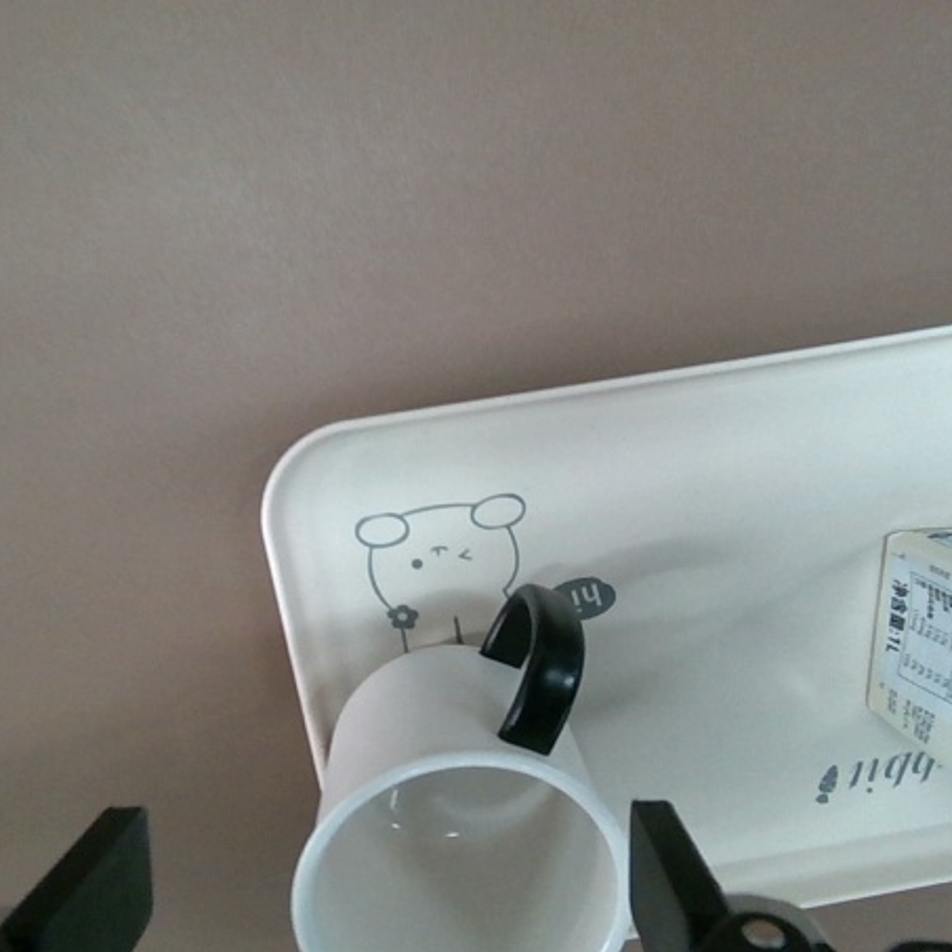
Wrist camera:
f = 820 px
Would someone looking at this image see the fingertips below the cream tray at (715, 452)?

yes

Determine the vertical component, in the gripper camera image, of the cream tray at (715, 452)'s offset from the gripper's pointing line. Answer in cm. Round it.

up 7 cm

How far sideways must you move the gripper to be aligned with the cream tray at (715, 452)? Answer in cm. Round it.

right 10 cm

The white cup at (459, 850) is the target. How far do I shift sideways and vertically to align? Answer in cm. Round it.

right 2 cm, down 8 cm

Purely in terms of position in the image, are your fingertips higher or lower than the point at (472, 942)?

higher

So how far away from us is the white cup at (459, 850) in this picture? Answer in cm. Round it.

around 31 cm

